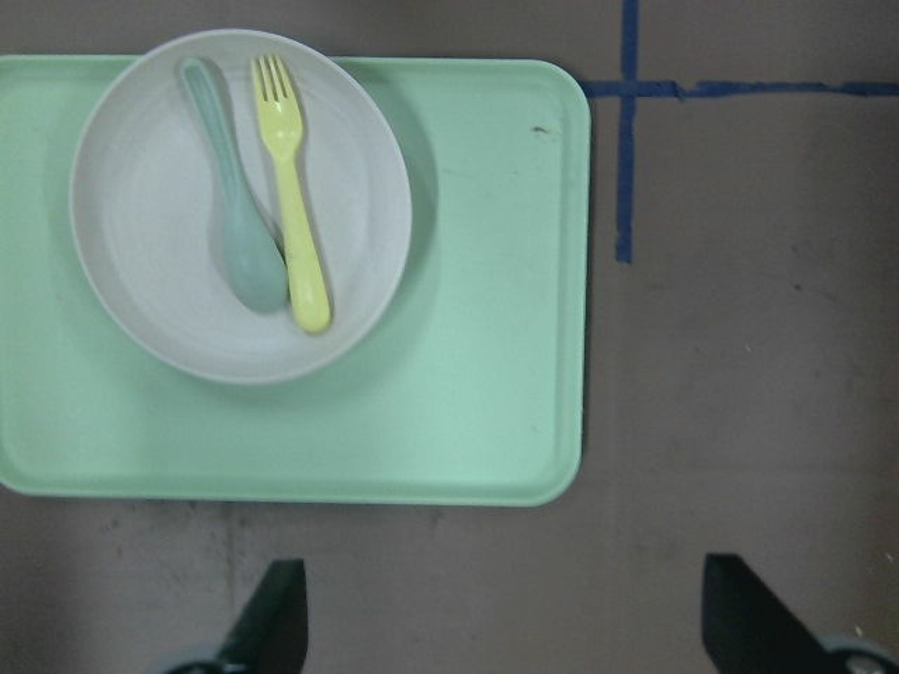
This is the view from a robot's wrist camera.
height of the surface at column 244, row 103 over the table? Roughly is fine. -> 0 mm.
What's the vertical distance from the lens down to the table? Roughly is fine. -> 404 mm.
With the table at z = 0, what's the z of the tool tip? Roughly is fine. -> 250 mm.
